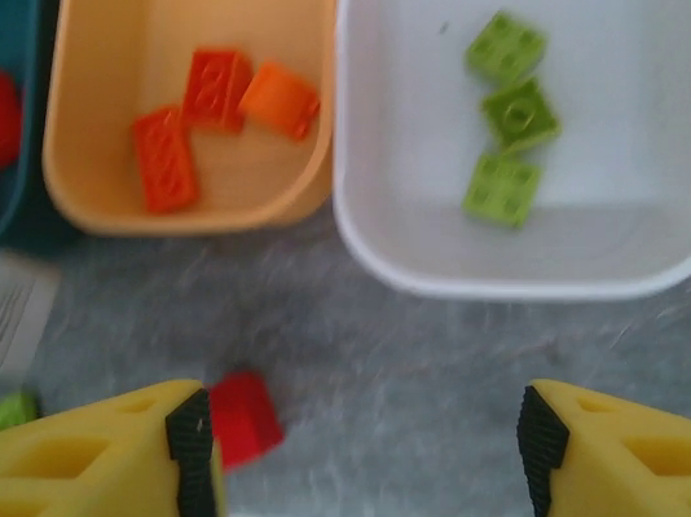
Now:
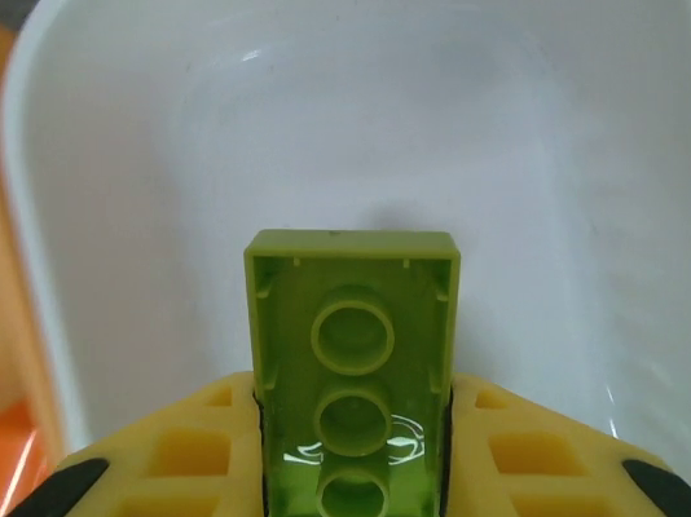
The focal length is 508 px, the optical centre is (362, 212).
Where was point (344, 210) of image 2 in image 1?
[487, 0]
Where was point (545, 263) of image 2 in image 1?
[609, 41]
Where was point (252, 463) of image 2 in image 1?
on the gripper
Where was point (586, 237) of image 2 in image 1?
[638, 23]
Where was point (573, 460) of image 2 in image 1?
on the gripper
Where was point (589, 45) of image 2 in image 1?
out of view
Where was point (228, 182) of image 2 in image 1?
out of view
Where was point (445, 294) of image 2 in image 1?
moved
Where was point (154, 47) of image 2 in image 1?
out of view
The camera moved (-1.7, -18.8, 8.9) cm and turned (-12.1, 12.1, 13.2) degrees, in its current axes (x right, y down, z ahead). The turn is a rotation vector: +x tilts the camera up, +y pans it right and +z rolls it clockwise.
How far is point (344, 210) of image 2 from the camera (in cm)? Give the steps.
Match in image 1: (487, 0)
Lens distortion: small
Without the rotation = (487, 0) rotated by (12.1, -12.1, -13.2) degrees = (317, -147)
Shift in y = -147 − 210 = -357 px
Pixels from centre = -147 − 212 = -359 px
Depth = (focal length × move down − pixels from centre × move ahead) ÷ shift = (508 × (-18.8) − (-359) × 8.9) ÷ (-357) = (-9550.4 − (-3195.1)) ÷ (-357) = -6355.3 ÷ (-357) = 17.8 cm
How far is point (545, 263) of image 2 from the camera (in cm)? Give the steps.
Match in image 1: (609, 41)
Lens distortion: small
Without the rotation = (609, 41) rotated by (12.1, -12.1, -13.2) degrees = (448, -115)
Shift in y = -115 − 263 = -378 px
Pixels from centre = -115 − 212 = -327 px
Depth = (focal length × move down − pixels from centre × move ahead) ÷ shift = (508 × (-18.8) − (-327) × 8.9) ÷ (-378) = (-9550.4 − (-2910.3)) ÷ (-378) = -6640.1 ÷ (-378) = 17.6 cm
